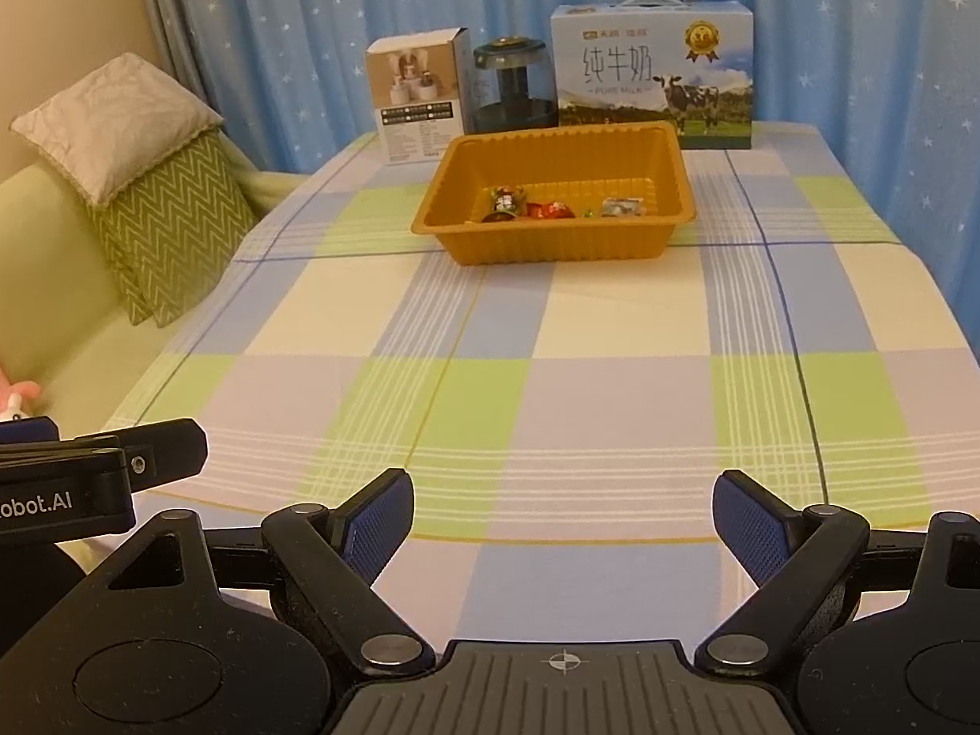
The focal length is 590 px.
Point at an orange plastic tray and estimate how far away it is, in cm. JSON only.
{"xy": [580, 167], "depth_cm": 70.5}
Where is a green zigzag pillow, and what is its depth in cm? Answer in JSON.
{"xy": [171, 231], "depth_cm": 116.0}
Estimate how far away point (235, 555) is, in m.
0.078
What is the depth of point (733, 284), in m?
0.547
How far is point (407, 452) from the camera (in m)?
0.420
